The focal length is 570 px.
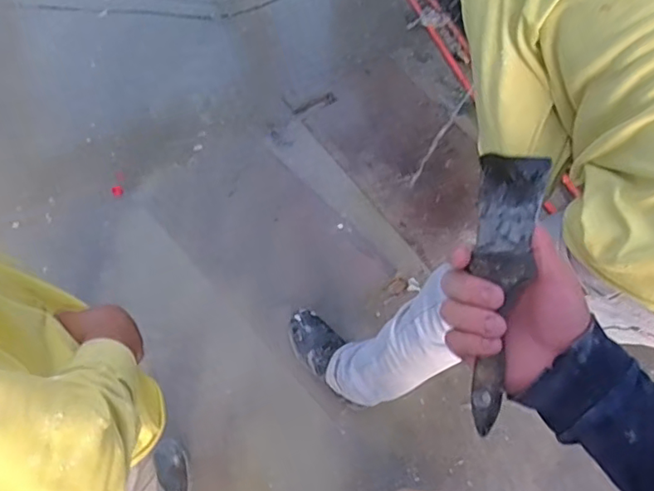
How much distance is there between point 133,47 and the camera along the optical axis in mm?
1836

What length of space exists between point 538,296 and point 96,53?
1.799 m

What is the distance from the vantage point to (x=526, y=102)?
694mm

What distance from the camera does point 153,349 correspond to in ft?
4.505

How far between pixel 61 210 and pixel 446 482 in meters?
1.216

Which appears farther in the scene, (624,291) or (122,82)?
(122,82)

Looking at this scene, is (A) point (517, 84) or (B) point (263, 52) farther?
(B) point (263, 52)

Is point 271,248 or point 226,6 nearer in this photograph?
point 271,248

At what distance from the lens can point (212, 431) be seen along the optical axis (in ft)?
4.333

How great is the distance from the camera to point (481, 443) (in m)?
1.302

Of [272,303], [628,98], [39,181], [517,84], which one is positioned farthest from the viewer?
[39,181]

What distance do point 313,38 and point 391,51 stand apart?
275 millimetres

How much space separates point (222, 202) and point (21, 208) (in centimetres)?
54.5

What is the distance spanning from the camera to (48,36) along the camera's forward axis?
1863 millimetres

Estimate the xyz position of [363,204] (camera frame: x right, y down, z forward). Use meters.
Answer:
(0.103, -0.117, 1.621)

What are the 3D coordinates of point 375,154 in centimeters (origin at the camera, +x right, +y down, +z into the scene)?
(14.3, -26.8, 167.3)

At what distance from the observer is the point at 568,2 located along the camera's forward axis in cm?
58.2

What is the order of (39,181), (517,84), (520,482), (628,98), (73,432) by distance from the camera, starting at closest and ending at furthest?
(73,432) < (628,98) < (517,84) < (520,482) < (39,181)

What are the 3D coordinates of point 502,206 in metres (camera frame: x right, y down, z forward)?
(0.127, -0.028, 0.409)

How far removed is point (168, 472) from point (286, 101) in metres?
1.115

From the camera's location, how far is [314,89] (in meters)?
1.795

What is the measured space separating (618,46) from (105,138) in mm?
1464

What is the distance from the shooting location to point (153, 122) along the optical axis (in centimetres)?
171.0
